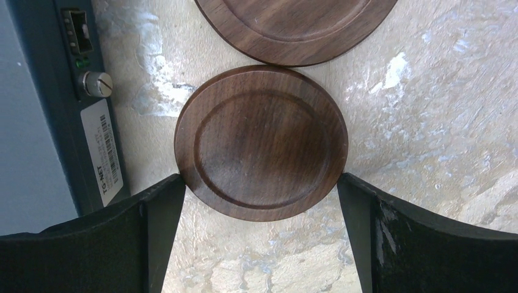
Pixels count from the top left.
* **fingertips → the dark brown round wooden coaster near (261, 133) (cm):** 3.0
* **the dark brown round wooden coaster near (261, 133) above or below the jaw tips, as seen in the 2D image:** above
